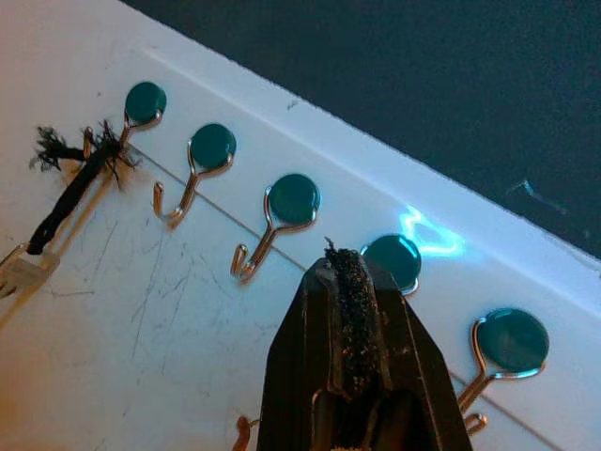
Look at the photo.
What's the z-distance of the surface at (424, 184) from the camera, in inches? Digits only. 5.1
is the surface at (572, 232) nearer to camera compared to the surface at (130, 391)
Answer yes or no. Yes.
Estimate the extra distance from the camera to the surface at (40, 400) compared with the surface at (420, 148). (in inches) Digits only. 0.9
